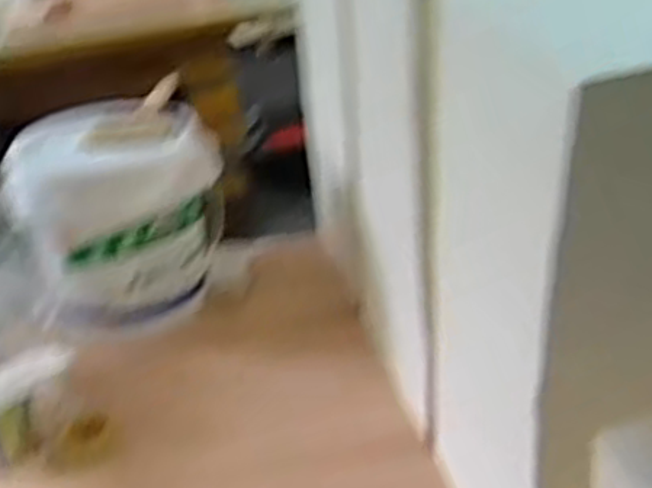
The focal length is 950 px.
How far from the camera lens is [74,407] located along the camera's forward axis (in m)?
1.063

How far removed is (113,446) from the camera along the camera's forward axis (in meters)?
1.025

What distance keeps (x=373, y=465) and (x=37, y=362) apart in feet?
1.328

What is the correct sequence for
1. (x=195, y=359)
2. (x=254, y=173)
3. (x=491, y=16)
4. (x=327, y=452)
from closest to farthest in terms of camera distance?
(x=491, y=16)
(x=327, y=452)
(x=195, y=359)
(x=254, y=173)

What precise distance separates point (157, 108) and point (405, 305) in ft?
1.563

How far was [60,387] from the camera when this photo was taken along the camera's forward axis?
105.7cm

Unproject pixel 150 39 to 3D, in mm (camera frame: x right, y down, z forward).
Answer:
(-474, -551, 2556)

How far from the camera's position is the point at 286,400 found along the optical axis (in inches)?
40.47

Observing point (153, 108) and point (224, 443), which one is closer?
point (224, 443)

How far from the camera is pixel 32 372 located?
41.35 inches

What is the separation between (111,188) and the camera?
1158mm

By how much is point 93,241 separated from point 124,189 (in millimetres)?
76

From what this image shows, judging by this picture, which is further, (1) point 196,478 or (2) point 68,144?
(2) point 68,144

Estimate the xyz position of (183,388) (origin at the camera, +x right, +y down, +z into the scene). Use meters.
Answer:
(-0.160, 0.163, 1.068)

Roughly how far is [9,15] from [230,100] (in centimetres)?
65.8

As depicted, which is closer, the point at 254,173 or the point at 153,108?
the point at 153,108

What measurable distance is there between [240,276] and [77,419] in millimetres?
358

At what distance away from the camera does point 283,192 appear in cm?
248.3

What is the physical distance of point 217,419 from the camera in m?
1.027

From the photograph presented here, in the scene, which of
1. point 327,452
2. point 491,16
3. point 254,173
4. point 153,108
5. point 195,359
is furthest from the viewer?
point 254,173

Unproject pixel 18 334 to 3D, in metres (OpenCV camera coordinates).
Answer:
(-0.419, 0.123, 1.283)

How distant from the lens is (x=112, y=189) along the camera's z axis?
1.158m

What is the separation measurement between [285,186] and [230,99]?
42.3cm
